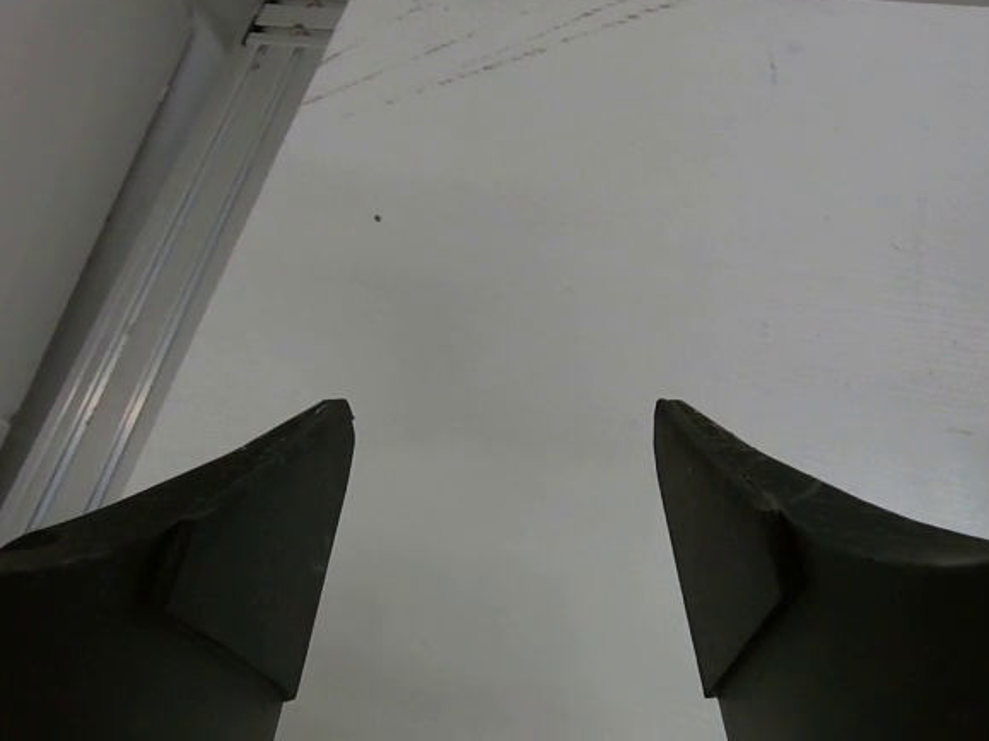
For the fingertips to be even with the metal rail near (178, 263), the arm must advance 21.8 cm.
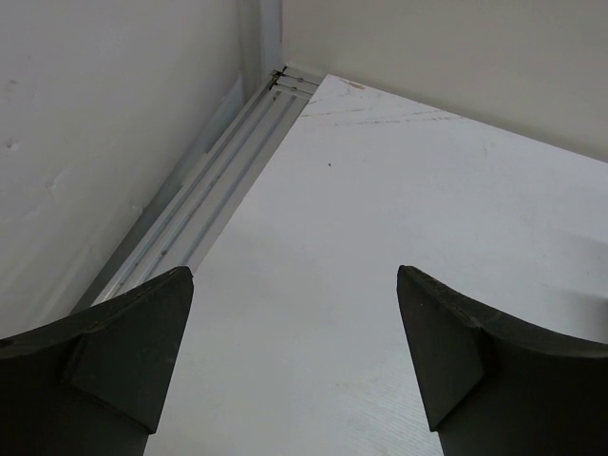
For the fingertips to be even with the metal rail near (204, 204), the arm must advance 27.0 cm.
